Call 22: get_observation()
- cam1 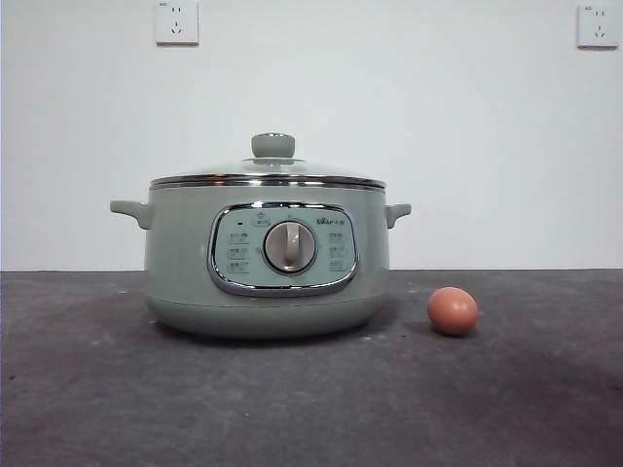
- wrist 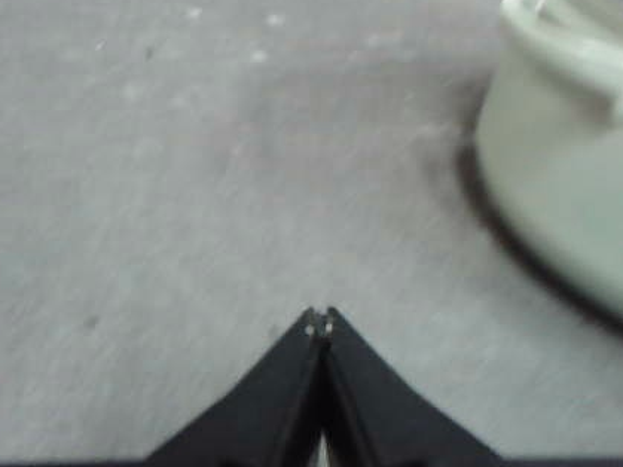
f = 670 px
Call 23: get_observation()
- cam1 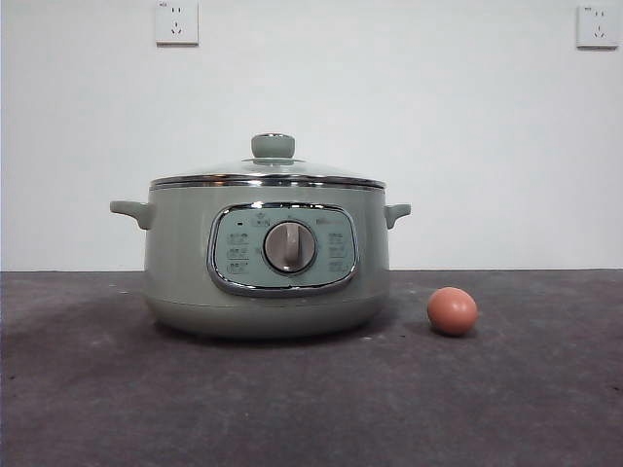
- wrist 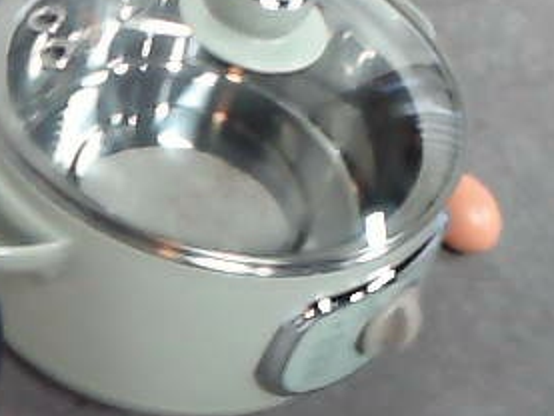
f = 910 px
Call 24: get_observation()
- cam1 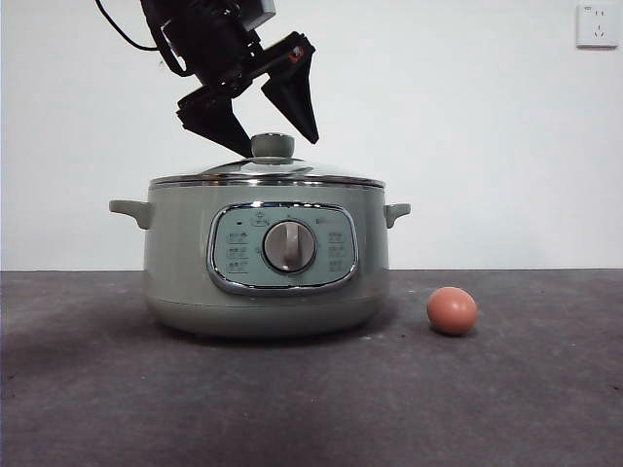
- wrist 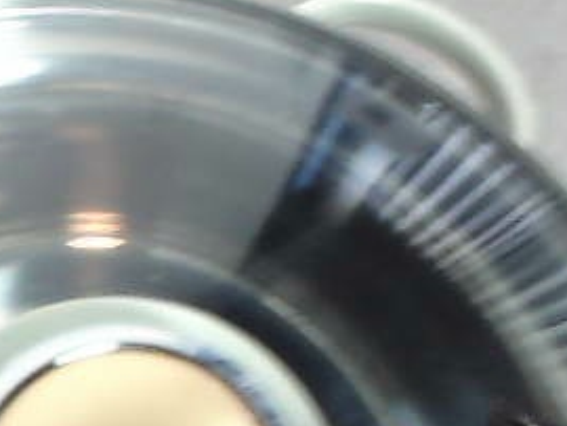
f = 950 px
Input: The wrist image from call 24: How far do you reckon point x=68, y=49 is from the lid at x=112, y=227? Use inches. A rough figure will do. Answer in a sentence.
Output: I'd say 2 in.
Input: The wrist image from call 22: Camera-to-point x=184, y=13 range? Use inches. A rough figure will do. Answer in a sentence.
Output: I'd say 20 in.
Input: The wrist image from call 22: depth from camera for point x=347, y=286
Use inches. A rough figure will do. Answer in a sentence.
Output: The depth is 12 in.
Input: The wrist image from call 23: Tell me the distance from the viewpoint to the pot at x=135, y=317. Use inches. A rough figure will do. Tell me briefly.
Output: Around 15 in.
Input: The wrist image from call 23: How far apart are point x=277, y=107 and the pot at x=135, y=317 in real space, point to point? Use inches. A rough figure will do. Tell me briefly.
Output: Somewhere around 8 in.
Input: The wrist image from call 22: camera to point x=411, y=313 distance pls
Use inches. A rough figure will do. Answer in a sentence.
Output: It's about 12 in away.
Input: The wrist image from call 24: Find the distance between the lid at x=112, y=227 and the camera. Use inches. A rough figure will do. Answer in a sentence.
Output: That's 10 in.
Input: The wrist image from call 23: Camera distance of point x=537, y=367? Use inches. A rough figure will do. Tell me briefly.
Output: Depth: 21 in.
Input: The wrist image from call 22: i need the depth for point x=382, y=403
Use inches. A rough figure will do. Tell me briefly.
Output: About 4 in.
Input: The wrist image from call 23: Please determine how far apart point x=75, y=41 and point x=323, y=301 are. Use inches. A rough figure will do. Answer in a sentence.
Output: I get 7 in.
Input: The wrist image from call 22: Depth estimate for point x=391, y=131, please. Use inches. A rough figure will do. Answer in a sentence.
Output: Point x=391, y=131 sits about 17 in away.
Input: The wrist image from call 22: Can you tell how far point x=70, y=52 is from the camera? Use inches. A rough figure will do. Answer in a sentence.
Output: The depth is 17 in.
